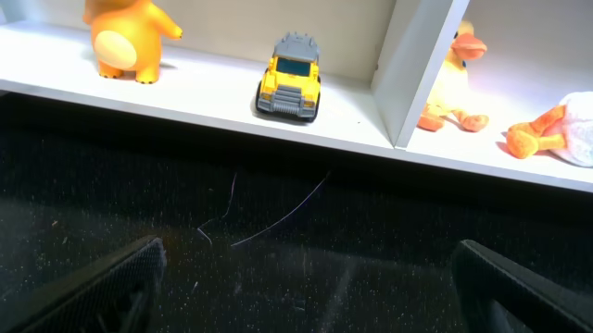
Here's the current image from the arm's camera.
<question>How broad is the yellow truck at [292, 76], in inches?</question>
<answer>2.1 in.</answer>
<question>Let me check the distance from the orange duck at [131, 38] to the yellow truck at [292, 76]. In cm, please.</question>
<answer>16.7 cm.</answer>
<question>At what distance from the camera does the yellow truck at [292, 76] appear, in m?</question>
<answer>0.285 m.</answer>
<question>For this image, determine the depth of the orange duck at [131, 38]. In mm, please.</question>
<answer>298 mm.</answer>
